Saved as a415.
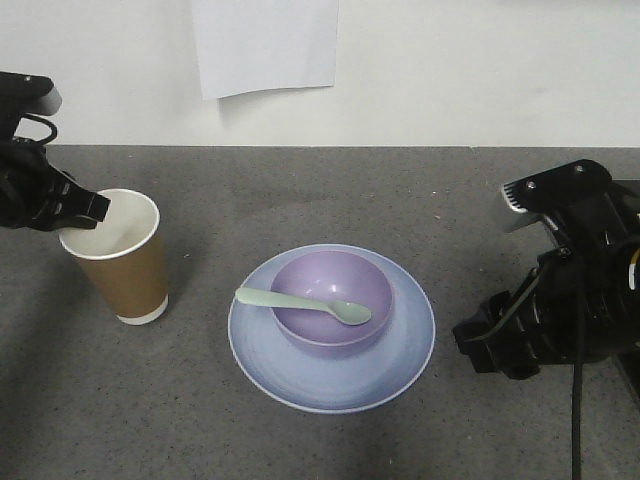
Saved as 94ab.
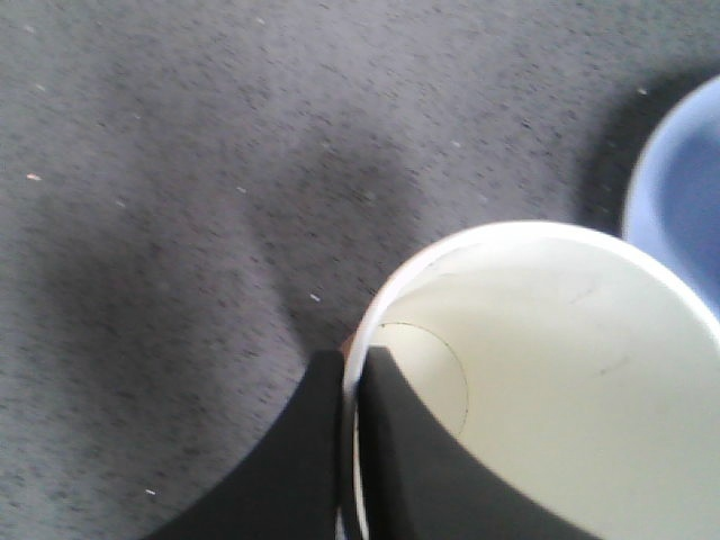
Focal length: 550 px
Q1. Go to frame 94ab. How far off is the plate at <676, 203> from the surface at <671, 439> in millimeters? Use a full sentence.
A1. Taking depth into account, the surface at <671, 439> and the plate at <676, 203> are 193 mm apart.

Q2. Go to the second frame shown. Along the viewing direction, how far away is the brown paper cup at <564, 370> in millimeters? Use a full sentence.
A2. The brown paper cup at <564, 370> has a depth from the camera of 151 mm.

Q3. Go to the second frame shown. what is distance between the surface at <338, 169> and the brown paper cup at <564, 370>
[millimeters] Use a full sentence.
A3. Measured in 3D, the distance from the surface at <338, 169> to the brown paper cup at <564, 370> is 164 mm.

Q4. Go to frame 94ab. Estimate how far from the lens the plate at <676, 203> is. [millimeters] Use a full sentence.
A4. Measured from the camera, the plate at <676, 203> is 281 mm away.

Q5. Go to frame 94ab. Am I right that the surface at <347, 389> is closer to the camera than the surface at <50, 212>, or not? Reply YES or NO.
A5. YES

